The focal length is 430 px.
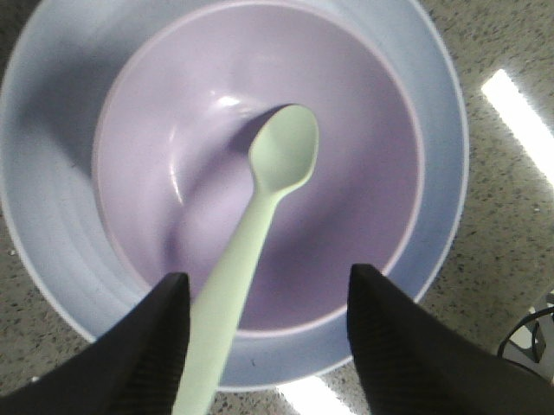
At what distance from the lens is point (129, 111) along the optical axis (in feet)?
0.564

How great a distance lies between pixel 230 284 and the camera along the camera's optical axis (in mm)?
156

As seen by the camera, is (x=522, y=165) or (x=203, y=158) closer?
(x=203, y=158)

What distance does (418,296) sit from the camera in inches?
8.61

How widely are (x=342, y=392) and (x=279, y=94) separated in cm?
16.8

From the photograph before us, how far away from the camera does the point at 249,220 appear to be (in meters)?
0.179

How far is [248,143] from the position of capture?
215 millimetres

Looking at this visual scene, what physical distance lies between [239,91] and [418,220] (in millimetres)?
117

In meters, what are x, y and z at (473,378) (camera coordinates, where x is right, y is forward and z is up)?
(0.032, 0.067, -0.030)

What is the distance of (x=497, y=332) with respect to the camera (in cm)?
25.6

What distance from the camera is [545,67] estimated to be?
0.251 meters

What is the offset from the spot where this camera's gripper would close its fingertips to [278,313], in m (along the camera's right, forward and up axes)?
(0.004, 0.053, -0.021)

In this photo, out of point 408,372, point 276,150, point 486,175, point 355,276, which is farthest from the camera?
point 486,175

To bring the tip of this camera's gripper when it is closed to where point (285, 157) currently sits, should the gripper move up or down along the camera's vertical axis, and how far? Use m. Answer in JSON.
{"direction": "up", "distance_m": 0.045}

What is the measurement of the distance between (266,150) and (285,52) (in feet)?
0.151

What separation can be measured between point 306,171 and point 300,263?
0.146ft

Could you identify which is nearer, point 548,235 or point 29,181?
point 29,181

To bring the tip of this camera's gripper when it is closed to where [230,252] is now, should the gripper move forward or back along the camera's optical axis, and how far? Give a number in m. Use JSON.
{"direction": "forward", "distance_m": 0.046}

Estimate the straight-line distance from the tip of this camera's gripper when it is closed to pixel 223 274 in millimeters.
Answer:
42

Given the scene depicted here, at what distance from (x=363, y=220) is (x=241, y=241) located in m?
0.066

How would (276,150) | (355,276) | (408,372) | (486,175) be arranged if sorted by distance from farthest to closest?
(486,175) → (276,150) → (355,276) → (408,372)

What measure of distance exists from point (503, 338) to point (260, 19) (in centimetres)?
23.2

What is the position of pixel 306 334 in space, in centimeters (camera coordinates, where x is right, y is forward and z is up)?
(2.0, 21.7, -7.4)

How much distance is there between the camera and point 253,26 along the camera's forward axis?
0.557 ft

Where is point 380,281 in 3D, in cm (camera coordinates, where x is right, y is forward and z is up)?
(2.8, 10.5, -2.3)

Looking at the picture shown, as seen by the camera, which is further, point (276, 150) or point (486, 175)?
point (486, 175)

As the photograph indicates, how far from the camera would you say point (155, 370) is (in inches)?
3.35
